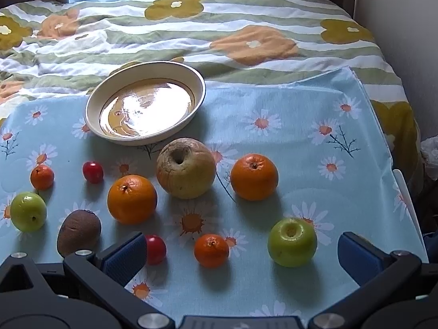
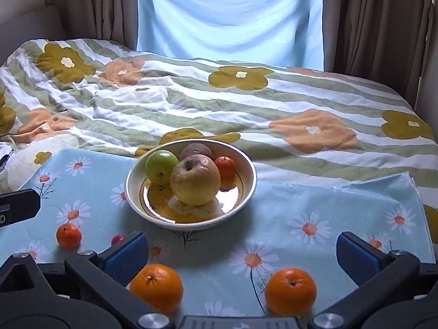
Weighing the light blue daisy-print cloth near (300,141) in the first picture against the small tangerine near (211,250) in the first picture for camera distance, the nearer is the small tangerine.
